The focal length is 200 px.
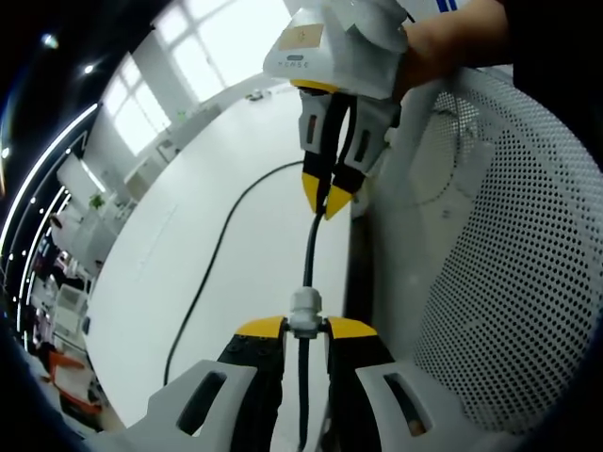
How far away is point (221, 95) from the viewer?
195.8 centimetres

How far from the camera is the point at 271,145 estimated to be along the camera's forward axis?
0.588 m

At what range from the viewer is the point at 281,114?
0.796 metres

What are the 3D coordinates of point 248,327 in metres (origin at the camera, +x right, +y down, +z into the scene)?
(-0.030, 0.053, 0.094)

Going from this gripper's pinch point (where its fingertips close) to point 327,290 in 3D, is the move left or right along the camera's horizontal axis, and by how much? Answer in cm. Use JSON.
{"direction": "right", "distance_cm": 2.7}

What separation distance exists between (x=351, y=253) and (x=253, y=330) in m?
0.218

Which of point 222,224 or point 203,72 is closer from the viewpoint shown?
point 222,224

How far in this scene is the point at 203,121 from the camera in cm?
159.1

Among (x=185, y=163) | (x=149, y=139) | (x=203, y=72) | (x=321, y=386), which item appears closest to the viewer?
(x=321, y=386)

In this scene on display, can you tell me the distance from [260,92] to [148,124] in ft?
8.423

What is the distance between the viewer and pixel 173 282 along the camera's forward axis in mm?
359

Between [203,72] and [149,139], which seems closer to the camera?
[203,72]

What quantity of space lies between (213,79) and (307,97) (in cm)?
266.9

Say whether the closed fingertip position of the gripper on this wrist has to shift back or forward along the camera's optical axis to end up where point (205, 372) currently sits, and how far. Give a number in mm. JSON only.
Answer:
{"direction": "back", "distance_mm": 63}

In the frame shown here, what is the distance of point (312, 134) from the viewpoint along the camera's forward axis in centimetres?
16.0

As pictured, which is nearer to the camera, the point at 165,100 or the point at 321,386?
the point at 321,386

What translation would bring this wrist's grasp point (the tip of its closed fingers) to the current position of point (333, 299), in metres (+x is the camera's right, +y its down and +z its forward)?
(0.033, 0.033, 0.124)

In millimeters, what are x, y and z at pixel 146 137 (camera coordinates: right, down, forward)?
(-2770, -1580, 2397)

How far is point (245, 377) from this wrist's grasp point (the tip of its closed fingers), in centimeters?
6.6

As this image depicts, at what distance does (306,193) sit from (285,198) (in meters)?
0.202

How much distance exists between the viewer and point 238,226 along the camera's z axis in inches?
15.39

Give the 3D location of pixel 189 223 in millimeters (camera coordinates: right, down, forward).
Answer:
(-310, -12, 475)

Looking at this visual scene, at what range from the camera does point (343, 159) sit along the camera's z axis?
156mm

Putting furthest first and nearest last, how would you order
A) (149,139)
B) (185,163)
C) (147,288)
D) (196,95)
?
(149,139), (196,95), (185,163), (147,288)

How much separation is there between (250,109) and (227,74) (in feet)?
4.496

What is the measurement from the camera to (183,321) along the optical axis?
287mm

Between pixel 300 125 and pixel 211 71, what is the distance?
2.668 meters
